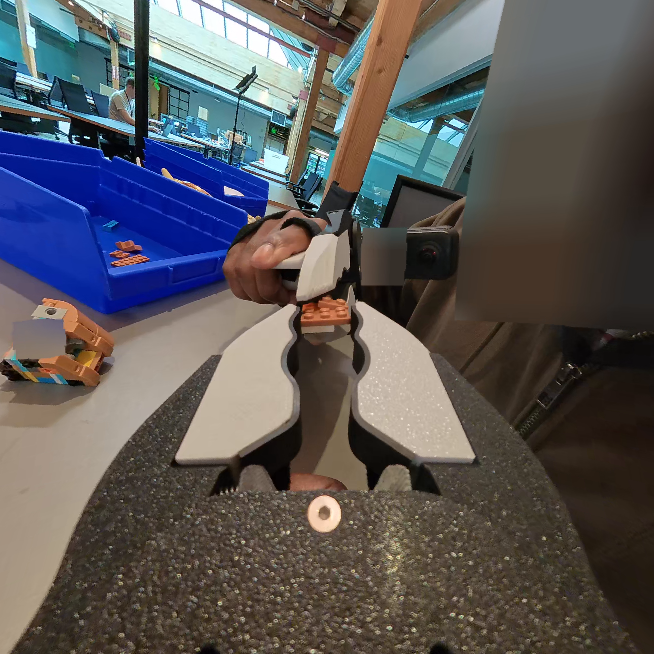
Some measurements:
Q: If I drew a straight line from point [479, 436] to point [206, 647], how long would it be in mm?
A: It comes to 64 mm.
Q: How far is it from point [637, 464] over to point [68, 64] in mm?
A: Roughly 8335 mm.
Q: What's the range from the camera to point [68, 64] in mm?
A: Its depth is about 4950 mm.
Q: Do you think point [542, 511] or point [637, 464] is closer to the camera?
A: The nearer one is point [542, 511].
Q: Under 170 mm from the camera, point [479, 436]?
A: Yes
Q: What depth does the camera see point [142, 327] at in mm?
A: It's about 273 mm away.
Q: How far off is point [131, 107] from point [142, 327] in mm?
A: It comes to 5680 mm.
